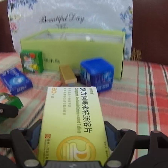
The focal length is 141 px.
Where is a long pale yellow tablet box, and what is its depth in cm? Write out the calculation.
Location: (72, 124)
Edge pixels: (41, 125), (104, 126)
Apparent size = √((104 − 41)² + (126 − 125)²) = 63 px
Physical size ≈ 5.6 cm
Depth = focal length × physical size ÷ apparent size = 141 × 5.6 ÷ 63 = 12.5 cm
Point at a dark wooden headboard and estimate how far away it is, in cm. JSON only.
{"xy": [161, 28], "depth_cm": 34.6}
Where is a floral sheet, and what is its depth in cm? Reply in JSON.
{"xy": [70, 9], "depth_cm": 41.9}
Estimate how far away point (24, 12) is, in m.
0.47
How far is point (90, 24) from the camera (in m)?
0.42
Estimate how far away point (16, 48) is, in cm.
57.8
